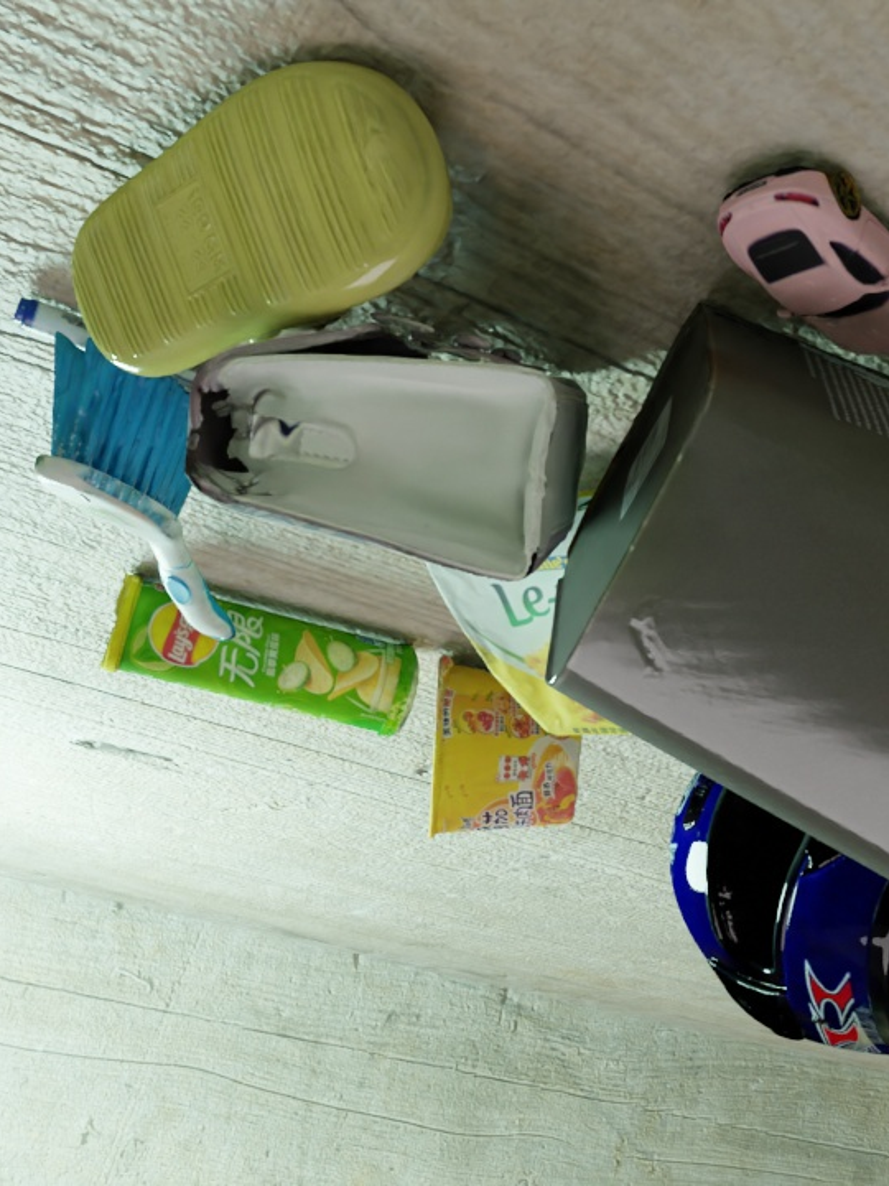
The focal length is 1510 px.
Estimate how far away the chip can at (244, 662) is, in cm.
110.1
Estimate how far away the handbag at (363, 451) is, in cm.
65.7
